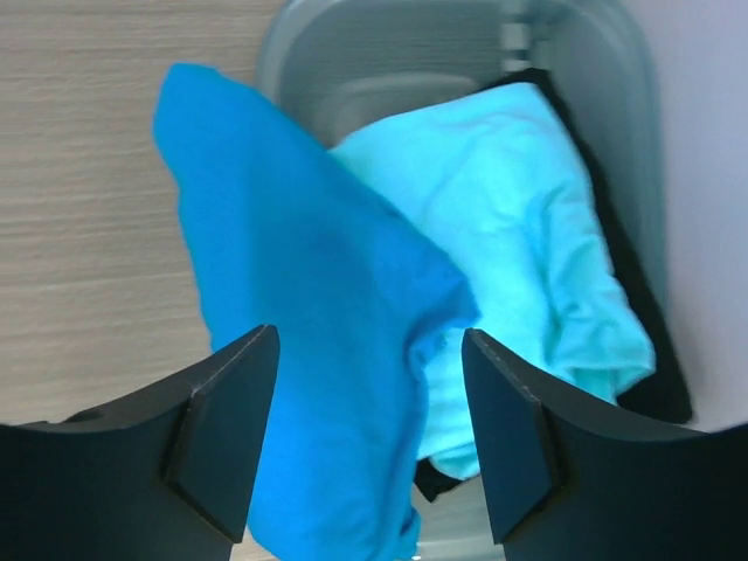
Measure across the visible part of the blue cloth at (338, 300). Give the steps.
Real span ≈ 14.6 cm
Edge pixels: (210, 331), (459, 271)
Span in the image = sqrt((459 - 210)^2 + (331 - 271)^2) = 256 px
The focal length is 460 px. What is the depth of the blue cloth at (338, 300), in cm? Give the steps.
Depth = focal length * real span / span in the image = 460 * 14.6 / 256 = 26.2 cm
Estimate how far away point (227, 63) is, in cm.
32.4
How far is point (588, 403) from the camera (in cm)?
8.4
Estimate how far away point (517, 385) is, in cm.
9.4
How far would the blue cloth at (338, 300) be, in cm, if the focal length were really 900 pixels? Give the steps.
Depth = focal length * real span / span in the image = 900 * 14.6 / 256 = 51.3 cm
